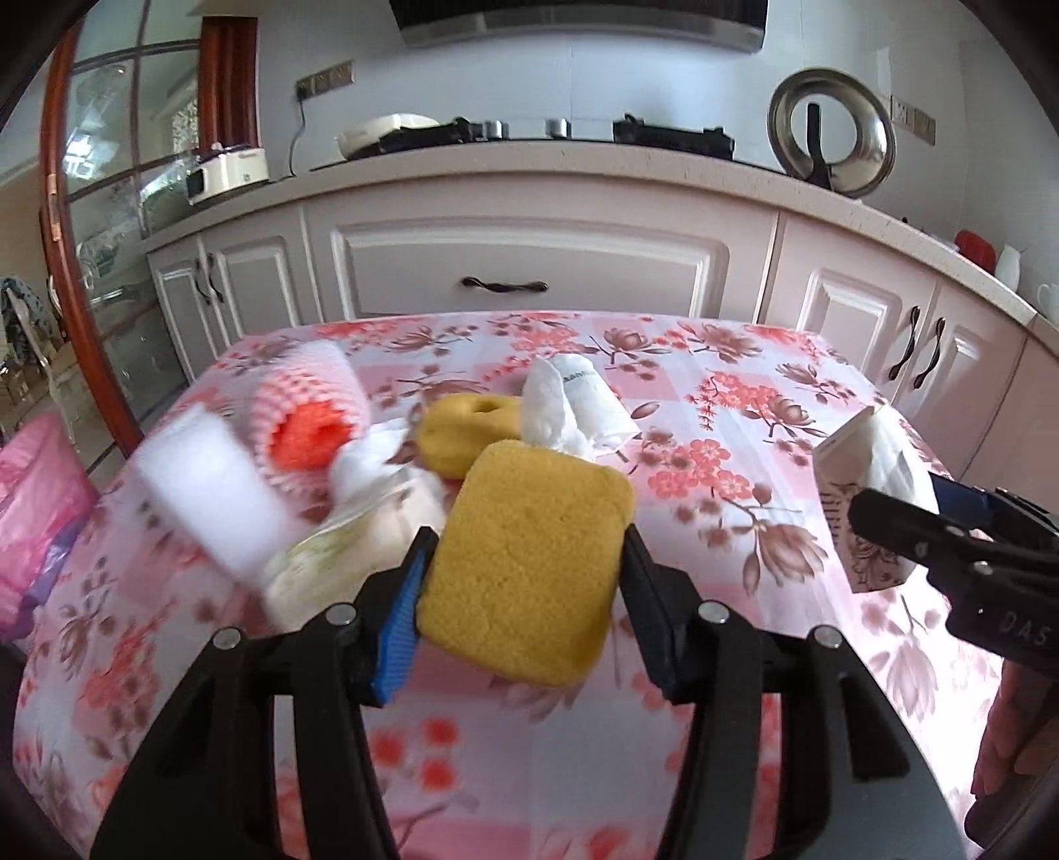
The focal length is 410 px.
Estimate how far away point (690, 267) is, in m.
0.48
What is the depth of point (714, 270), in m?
0.47
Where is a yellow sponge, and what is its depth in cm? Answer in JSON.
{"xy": [520, 586], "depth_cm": 9.8}
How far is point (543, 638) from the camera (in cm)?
9.1
